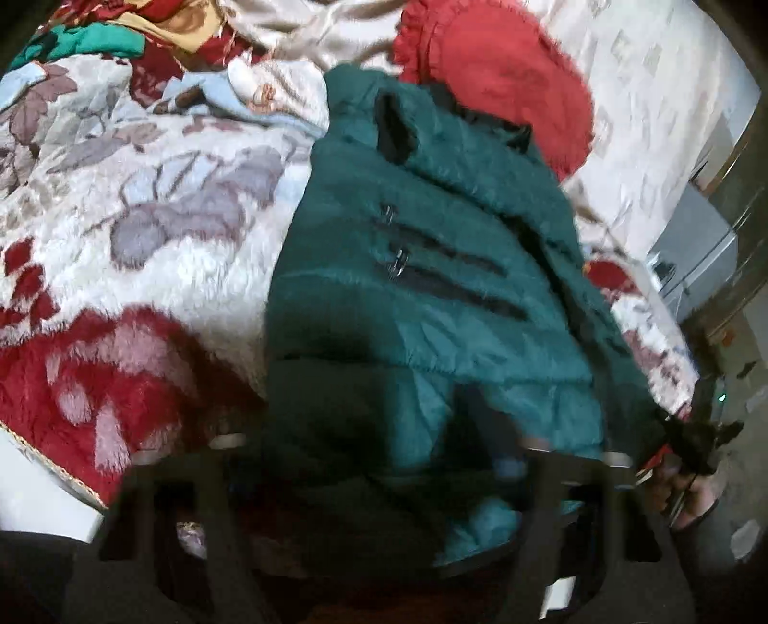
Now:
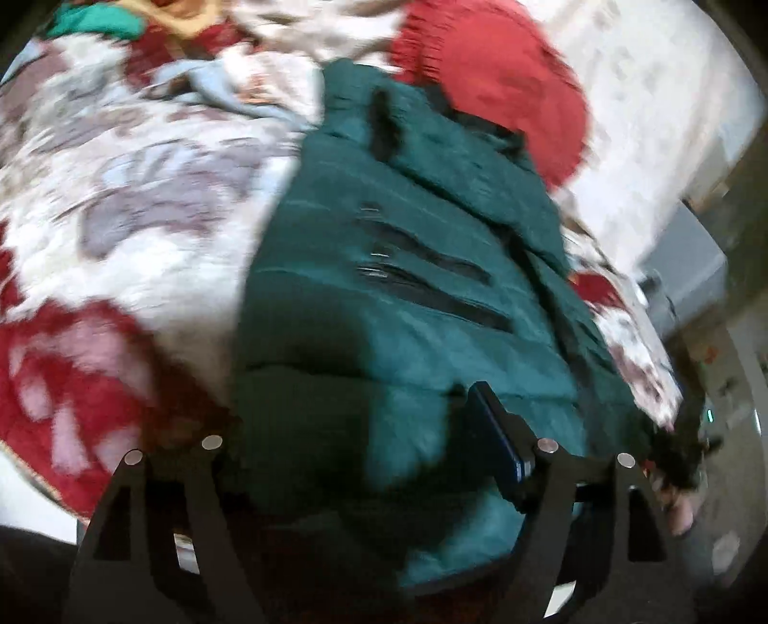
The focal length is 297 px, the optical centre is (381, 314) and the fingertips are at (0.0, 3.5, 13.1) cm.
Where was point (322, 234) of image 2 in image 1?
[344, 237]
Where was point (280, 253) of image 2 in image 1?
[305, 255]
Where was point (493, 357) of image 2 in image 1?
[510, 344]
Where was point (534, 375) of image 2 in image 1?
[549, 360]
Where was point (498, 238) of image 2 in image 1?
[511, 230]
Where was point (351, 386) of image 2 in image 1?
[377, 373]
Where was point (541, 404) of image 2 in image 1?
[558, 388]
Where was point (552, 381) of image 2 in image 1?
[567, 366]
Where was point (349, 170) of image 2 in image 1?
[364, 173]
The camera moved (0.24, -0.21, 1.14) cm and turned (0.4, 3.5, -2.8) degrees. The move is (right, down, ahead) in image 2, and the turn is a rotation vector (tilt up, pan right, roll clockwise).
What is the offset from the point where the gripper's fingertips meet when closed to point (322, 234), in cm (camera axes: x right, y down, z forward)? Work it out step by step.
In image 1: (344, 237)
Lens distortion: small
Corrected for the turn = (344, 237) rotated by (-0.4, -3.5, 2.8) degrees = (329, 236)
Shift in x = 329 - 322 = 7 px, too small to triangulate
Depth by eye: about 13.5 cm
Right of the camera: about -2.8 cm
Down from the camera: about -3.8 cm
From the fingertips = (right, down, depth) - fingertips = (-2.8, -3.8, 13.5) - (0.0, 3.5, 13.1) = (-2.8, -7.3, 0.4) cm
Between the fingers? no
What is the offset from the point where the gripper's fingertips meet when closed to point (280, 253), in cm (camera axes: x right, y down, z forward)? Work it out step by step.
In image 1: (305, 255)
Lens distortion: too large to triangulate
Depth by eye: about 11.7 cm
Right of the camera: about -4.2 cm
Down from the camera: about -2.6 cm
From the fingertips = (right, down, depth) - fingertips = (-4.2, -2.6, 11.7) - (0.0, 3.5, 13.1) = (-4.2, -6.1, -1.4) cm
Between the fingers? no
